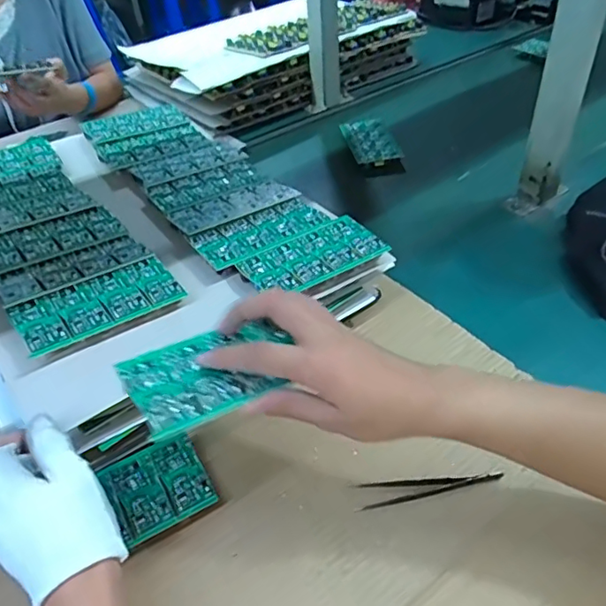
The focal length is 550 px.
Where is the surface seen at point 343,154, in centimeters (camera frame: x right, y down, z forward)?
(6.5, -24.0, 89.2)

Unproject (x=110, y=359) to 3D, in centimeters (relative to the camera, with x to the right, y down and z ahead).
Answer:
(-16.1, 4.8, 46.8)

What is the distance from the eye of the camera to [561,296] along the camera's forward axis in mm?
615

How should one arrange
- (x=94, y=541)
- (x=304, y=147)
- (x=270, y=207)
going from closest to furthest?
(x=94, y=541)
(x=270, y=207)
(x=304, y=147)

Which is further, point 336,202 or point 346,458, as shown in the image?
point 336,202

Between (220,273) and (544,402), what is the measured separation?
1.018 ft

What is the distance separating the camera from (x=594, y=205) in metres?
0.640

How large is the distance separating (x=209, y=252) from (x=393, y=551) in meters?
0.314

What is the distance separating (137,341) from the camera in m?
0.480

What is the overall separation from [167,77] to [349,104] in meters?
0.335

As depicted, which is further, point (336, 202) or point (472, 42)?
point (472, 42)

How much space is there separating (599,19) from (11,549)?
2.369 feet

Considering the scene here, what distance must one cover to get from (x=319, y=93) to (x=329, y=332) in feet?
2.418

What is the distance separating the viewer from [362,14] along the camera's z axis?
106.5 cm

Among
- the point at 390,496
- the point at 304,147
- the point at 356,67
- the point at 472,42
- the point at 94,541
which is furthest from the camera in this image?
the point at 472,42

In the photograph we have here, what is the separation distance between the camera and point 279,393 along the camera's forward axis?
37.8 centimetres

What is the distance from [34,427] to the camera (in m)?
0.399

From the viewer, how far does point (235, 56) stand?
38.56 inches

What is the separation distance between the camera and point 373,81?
3.650 ft

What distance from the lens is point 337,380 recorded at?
14.39 inches

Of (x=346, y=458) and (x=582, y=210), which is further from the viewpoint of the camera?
(x=582, y=210)

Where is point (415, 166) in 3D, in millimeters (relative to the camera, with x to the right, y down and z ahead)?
(176, -213, 860)

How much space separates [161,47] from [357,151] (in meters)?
0.487
